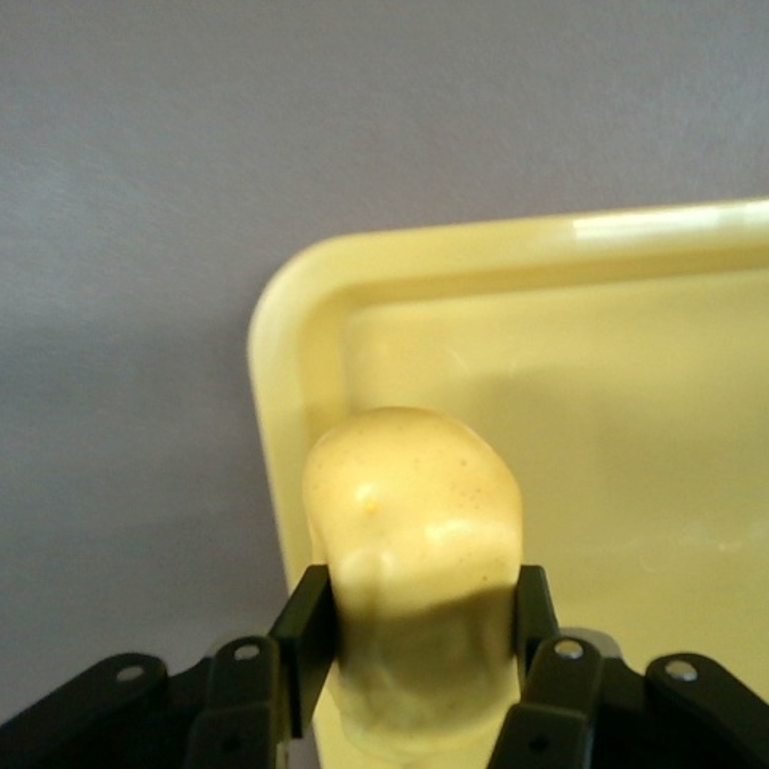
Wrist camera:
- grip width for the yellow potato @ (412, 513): 4.4 centimeters.
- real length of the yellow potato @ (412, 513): 7.5 centimeters.
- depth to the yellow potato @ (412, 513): 13.5 centimeters.
